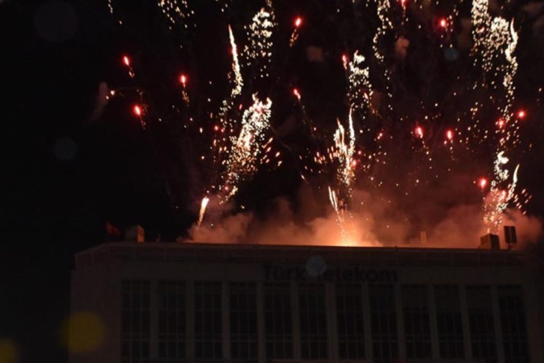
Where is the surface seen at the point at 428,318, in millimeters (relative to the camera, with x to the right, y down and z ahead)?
(9805, 8559, 63371)

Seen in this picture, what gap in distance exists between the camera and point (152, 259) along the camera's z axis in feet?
207

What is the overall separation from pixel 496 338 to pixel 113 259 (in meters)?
24.2

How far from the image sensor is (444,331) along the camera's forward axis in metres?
63.2

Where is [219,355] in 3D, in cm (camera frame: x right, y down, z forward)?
(-317, 1042, 6121)

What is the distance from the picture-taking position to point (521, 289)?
65.0 metres

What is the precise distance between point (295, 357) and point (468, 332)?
11.0m

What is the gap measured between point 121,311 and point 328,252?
13.2 meters

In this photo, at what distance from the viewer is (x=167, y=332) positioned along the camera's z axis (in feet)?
201

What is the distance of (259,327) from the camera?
62361mm

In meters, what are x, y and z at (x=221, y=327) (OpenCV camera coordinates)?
(-3.05, 8.88, 62.10)

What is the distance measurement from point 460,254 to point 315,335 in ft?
35.7

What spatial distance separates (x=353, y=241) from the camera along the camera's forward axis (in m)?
68.6

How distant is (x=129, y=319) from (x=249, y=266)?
8.15 m

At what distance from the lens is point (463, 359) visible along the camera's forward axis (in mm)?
61345

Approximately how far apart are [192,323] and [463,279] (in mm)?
17436

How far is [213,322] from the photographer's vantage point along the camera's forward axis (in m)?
62.2

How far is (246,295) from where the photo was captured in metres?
63.5
